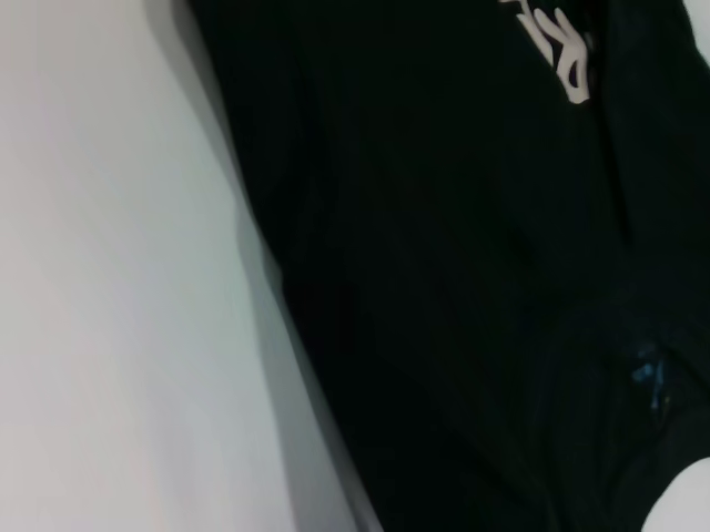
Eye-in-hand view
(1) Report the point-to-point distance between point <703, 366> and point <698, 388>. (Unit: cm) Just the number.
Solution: 1.3
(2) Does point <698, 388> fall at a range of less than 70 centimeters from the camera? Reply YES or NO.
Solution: YES
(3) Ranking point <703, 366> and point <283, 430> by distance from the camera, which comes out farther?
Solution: point <703, 366>
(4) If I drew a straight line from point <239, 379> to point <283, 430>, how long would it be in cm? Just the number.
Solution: 2.1
